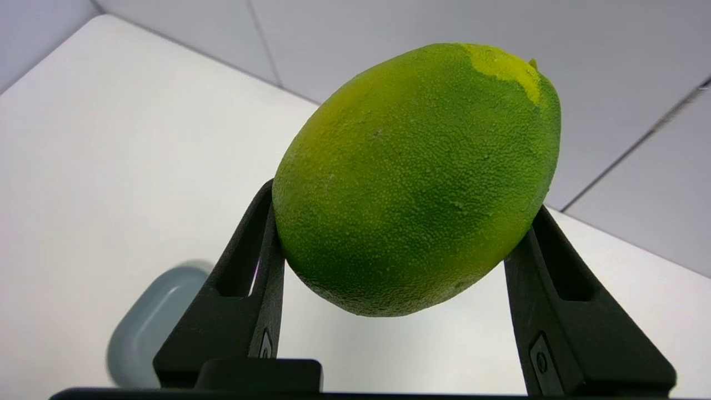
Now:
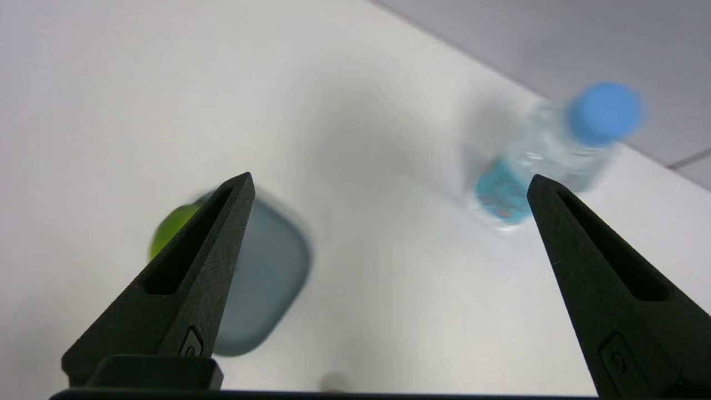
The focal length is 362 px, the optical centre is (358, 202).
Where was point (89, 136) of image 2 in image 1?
[73, 226]
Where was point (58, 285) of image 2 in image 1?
[34, 363]
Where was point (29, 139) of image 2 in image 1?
[21, 232]
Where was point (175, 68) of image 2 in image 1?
[149, 164]
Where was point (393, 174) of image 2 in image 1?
hidden
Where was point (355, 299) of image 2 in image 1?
[299, 353]
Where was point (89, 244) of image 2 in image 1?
[65, 322]
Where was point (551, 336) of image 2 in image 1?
[478, 374]
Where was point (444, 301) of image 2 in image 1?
[379, 349]
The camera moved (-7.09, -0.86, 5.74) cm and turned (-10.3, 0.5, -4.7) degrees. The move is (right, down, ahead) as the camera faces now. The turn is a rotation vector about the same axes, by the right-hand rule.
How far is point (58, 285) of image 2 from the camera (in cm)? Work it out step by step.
In image 1: (34, 363)
Lens distortion: small
Without the rotation = (34, 363) rotated by (10.3, -0.5, 4.7) degrees = (37, 266)
Parallax in x = 37 - 58 = -21 px
Pixels from centre = 37 - 358 = -321 px
Depth = (focal length * move right - pixels from centre * move ahead) / parallax = (362 * (-7.09) - (-321) * 5.74) / (-21) = (-2566.58 - (-1842.54)) / (-21) = -724.04 / (-21) = 34.5 cm
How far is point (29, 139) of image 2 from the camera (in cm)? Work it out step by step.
In image 1: (21, 232)
Lens distortion: small
Without the rotation = (21, 232) rotated by (10.3, -0.5, 4.7) degrees = (14, 138)
Parallax in x = 14 - 29 = -15 px
Pixels from centre = 14 - 358 = -344 px
Depth = (focal length * move right - pixels from centre * move ahead) / parallax = (362 * (-7.09) - (-344) * 5.74) / (-15) = (-2566.58 - (-1974.56)) / (-15) = -592.02 / (-15) = 39.5 cm
